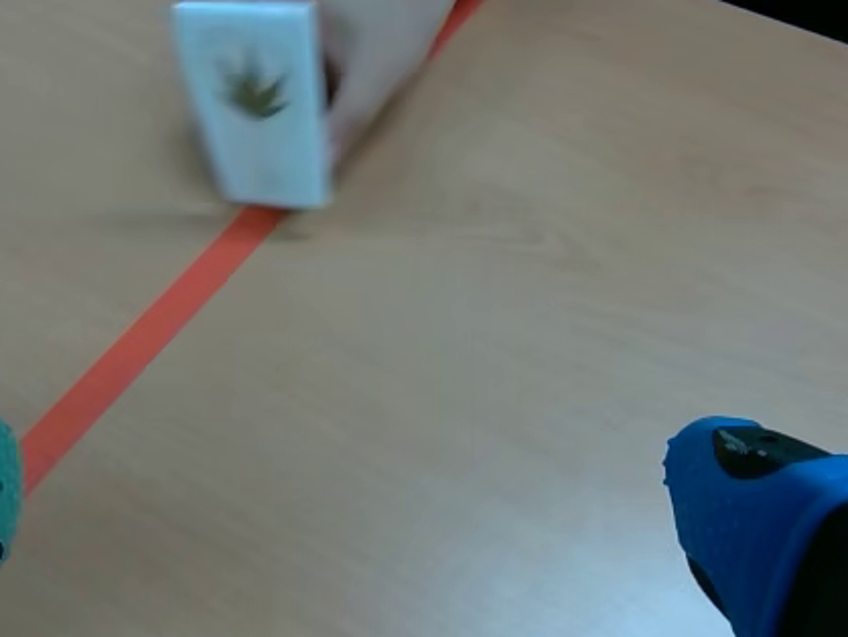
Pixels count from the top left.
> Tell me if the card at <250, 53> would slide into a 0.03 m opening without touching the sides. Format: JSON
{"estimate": false}
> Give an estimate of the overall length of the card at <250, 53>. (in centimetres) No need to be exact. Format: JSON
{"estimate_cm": 9}
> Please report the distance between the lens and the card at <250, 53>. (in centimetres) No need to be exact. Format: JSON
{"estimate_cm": 33}
